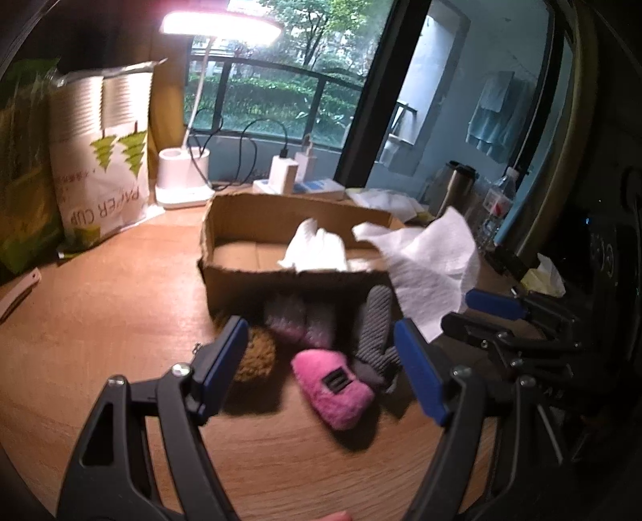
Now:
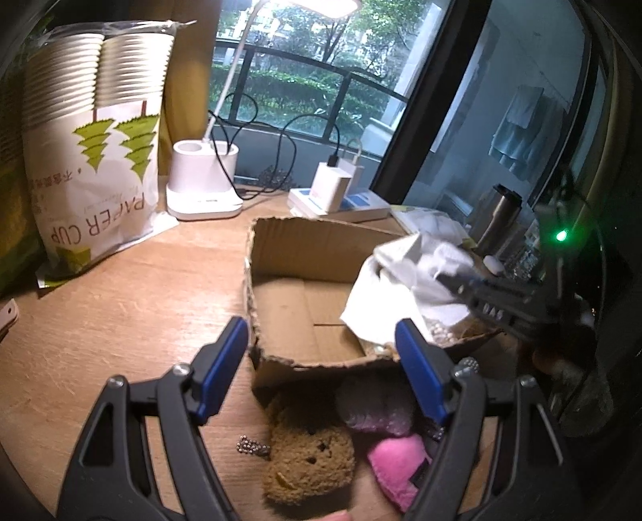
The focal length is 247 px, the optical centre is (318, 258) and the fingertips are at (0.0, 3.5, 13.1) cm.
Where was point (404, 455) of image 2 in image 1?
[318, 359]
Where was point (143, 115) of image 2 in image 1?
[136, 131]
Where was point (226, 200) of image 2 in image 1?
[202, 192]
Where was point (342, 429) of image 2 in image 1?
[265, 330]
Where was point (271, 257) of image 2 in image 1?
[229, 224]
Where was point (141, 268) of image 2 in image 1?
[136, 241]
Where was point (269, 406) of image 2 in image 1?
[215, 316]
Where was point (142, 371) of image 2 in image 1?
[134, 303]
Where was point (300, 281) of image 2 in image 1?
[254, 242]
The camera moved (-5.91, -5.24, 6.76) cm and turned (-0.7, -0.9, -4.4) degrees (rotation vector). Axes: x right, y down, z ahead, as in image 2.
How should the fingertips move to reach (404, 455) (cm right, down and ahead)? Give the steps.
Same point in image 1: (318, 359)
Lens distortion: too large to triangulate
Depth by eye ≈ 11.6 cm
Right of the camera ≈ 5.6 cm
Down from the camera ≈ 13.1 cm
Offset = (right, down, depth) − fingertips = (5.6, 13.1, 11.6) − (0.0, 3.5, 13.1) = (5.6, 9.6, -1.5) cm
Between the fingers? no
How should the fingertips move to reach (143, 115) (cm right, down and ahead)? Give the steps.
Same point in image 1: (136, 131)
Lens distortion: too large to triangulate
Depth by eye ≈ 14.0 cm
Right of the camera ≈ -14.6 cm
Down from the camera ≈ -12.0 cm
Offset = (right, down, depth) − fingertips = (-14.6, -12.0, 14.0) − (0.0, 3.5, 13.1) = (-14.6, -15.5, 0.9) cm
Between the fingers? no
